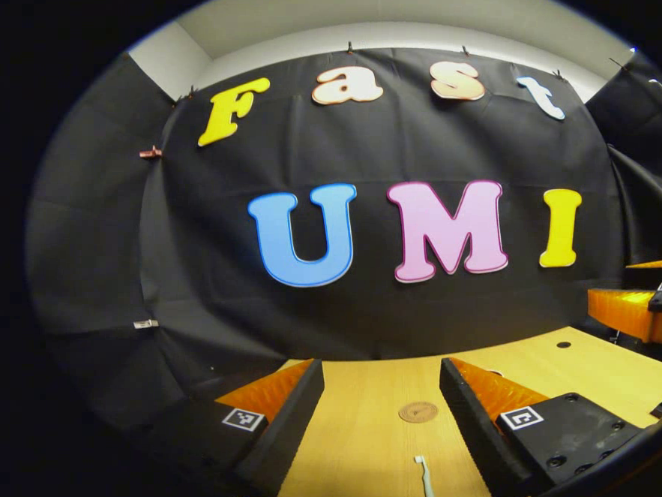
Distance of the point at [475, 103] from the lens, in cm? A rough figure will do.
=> Depth: 56 centimeters.
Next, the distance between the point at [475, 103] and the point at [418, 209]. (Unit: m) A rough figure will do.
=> That's roughly 0.50 meters.
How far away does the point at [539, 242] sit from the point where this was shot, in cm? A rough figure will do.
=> Close to 56 centimeters.
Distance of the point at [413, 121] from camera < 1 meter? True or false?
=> true
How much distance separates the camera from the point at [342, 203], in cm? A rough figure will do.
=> It's about 66 centimeters away.
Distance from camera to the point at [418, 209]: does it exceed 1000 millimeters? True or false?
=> false
